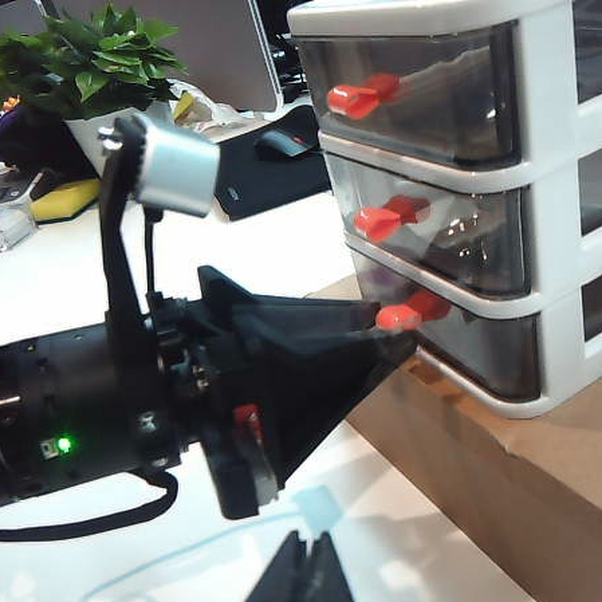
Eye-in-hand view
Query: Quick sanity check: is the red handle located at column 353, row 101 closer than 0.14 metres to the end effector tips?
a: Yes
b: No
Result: b
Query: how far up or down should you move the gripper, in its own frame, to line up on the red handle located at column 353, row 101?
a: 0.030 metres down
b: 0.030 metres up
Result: b
